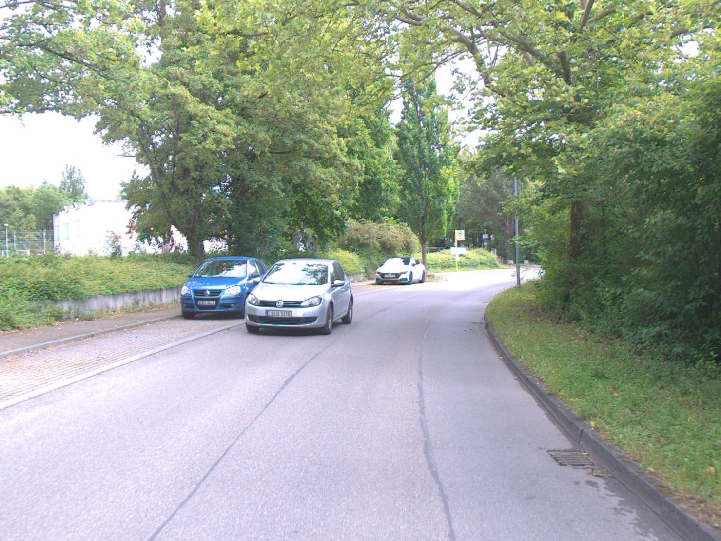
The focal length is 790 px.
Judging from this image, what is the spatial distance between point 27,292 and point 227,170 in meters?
11.5

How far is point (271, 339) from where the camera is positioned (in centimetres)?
1504

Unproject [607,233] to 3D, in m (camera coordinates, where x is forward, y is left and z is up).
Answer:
(15.01, -4.70, 0.67)

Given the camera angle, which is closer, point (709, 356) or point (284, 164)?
point (709, 356)

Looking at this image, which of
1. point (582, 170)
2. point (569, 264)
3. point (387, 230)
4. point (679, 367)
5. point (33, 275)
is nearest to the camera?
point (679, 367)

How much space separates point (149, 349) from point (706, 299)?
8372 millimetres

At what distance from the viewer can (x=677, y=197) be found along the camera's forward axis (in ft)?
35.3

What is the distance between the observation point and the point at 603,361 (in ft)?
32.7

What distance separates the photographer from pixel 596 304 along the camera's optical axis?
15.4 meters

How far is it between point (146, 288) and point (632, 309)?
13.5 meters

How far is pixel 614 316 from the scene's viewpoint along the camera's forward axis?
14121mm

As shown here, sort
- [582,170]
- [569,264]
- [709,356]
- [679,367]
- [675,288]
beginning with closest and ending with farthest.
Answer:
[679,367] < [709,356] < [675,288] < [582,170] < [569,264]

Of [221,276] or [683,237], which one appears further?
[221,276]

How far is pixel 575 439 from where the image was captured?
6.98 meters

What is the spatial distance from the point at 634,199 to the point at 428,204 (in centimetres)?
3466

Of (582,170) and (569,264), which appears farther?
(569,264)

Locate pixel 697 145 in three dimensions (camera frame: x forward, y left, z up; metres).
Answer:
(8.61, -3.68, 1.30)

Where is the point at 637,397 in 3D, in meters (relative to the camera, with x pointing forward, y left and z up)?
(7.53, -2.64, -1.15)

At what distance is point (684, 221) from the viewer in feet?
30.3

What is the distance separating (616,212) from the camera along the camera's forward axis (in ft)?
48.3

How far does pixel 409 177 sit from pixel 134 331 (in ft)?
105

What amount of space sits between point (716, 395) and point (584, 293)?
8030mm

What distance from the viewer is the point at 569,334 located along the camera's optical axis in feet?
45.3
